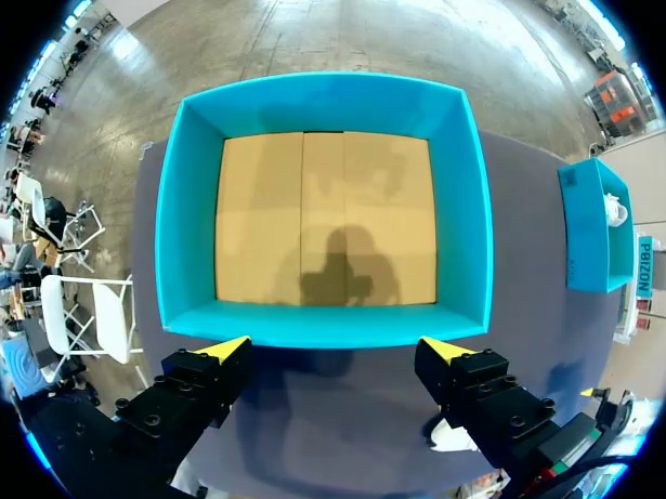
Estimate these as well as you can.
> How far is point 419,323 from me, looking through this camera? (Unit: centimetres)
24.2 cm
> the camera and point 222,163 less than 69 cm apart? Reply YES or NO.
YES
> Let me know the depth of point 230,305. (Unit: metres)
0.310 m
